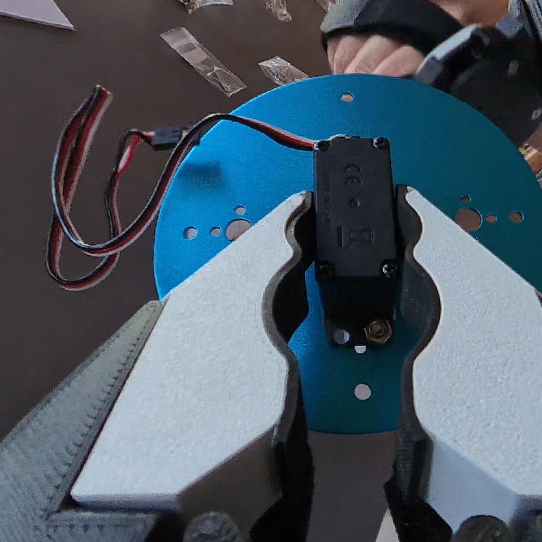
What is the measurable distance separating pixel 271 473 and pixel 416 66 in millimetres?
188

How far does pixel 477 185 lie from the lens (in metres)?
0.152

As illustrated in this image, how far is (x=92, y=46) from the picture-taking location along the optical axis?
33.4cm

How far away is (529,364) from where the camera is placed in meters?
0.076

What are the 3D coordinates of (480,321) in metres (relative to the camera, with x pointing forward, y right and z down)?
(0.085, 0.036, 0.008)

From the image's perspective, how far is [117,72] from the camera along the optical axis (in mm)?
333

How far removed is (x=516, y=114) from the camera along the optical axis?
21.7 centimetres

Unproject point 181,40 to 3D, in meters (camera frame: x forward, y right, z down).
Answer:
(0.411, -0.062, -0.179)

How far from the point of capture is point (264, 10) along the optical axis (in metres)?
0.581

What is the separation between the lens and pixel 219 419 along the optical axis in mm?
77

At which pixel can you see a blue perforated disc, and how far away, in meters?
(446, 152), 0.156 meters

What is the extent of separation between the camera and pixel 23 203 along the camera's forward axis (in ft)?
0.770

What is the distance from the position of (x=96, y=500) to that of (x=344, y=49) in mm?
225
